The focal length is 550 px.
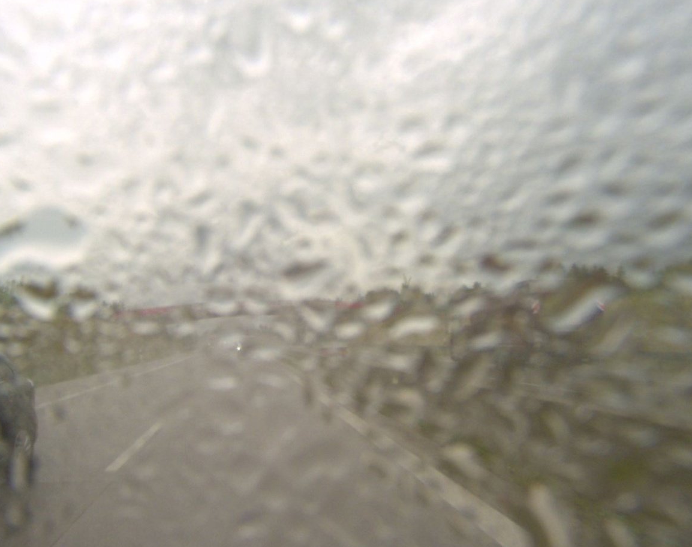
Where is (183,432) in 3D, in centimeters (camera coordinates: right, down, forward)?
(-301, 288, 934)

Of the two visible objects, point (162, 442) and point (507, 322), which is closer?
point (162, 442)

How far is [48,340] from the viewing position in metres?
37.2

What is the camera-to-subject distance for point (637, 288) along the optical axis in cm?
1865

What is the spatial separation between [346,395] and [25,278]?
143 ft

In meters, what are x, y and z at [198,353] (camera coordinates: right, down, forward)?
(-1.12, 0.59, 3.88)

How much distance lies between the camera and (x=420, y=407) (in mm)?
9902

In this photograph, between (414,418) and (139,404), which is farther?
(139,404)

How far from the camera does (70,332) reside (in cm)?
4464

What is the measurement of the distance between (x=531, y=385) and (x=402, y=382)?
8827mm

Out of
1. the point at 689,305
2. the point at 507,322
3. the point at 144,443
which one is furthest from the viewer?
the point at 689,305

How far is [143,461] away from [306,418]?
13.6 feet

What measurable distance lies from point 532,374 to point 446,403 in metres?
11.9

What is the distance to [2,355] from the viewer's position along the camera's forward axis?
2510 cm

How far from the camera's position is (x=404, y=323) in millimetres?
79689

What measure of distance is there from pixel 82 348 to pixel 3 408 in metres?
39.3

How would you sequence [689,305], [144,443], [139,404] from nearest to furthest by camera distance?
[144,443] < [139,404] < [689,305]

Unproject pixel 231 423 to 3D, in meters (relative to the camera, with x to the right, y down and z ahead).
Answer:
(-2.27, 2.90, 10.12)

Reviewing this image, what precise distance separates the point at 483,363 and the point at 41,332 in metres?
31.7

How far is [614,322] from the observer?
18511 mm

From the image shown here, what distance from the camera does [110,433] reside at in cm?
906

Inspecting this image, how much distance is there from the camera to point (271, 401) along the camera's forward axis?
529 inches

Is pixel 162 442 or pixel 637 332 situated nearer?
pixel 162 442
